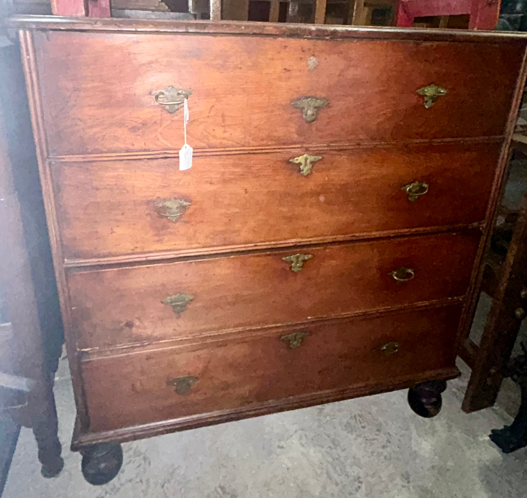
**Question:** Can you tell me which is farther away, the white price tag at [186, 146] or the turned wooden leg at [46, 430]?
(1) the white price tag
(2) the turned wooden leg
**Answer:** 2

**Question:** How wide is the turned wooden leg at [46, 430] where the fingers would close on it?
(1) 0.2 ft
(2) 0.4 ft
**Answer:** 1

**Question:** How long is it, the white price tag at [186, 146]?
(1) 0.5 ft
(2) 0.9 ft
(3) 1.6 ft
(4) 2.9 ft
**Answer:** 1

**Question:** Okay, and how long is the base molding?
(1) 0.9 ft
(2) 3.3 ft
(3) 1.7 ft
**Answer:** 2

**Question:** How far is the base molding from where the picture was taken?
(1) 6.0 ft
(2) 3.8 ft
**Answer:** 1

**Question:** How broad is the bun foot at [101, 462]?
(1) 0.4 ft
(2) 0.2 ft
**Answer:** 1

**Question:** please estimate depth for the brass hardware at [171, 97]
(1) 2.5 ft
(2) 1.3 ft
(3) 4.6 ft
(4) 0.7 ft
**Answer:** 3

